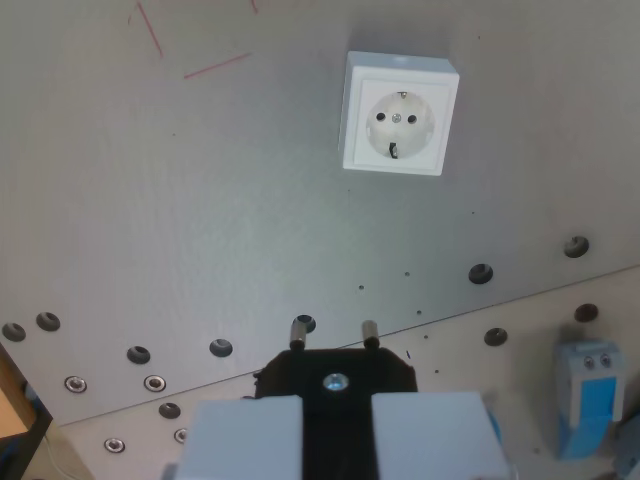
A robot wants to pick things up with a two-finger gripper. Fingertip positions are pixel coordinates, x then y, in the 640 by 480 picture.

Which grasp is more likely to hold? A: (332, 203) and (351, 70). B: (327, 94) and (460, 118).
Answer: B

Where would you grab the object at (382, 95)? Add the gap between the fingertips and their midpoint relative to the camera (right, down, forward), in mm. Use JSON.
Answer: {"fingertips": [[327, 106], [459, 116]], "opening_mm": 82, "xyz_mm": [43, -82, 372]}

